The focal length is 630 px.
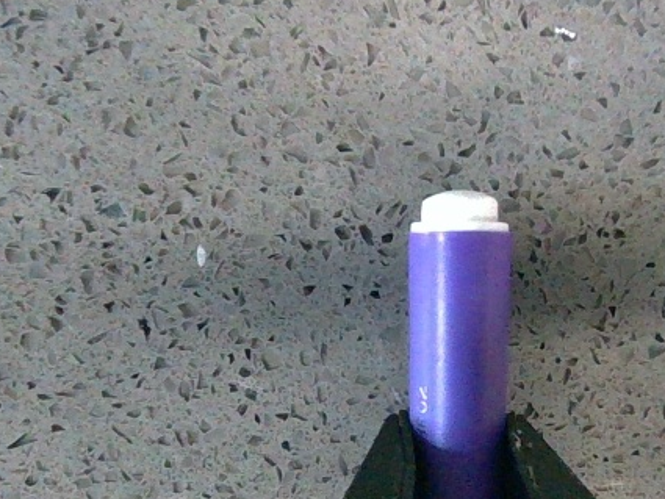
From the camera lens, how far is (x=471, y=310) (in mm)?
86

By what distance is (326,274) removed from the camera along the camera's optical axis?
106mm

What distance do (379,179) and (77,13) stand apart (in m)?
0.056

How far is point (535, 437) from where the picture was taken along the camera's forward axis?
8.9cm

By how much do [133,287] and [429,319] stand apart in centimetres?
5.1

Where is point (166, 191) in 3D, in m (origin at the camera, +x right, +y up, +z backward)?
(-0.027, 0.009, -0.108)

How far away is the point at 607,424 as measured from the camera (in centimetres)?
10.3

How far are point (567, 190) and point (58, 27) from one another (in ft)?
0.290

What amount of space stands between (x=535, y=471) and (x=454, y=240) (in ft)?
0.110

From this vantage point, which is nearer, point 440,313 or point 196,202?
point 440,313

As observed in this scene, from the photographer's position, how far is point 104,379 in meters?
0.108

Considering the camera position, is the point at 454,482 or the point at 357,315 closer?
the point at 454,482

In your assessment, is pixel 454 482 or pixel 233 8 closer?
pixel 454 482

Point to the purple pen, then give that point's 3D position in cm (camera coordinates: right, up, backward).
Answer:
(457, 391), at (1.8, -2.0, -8.5)

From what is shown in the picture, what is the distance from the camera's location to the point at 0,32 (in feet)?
0.365

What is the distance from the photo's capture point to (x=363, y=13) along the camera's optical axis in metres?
0.107

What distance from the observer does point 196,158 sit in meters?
0.108

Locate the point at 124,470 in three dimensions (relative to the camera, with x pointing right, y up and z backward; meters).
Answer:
(-0.036, -0.038, -0.107)
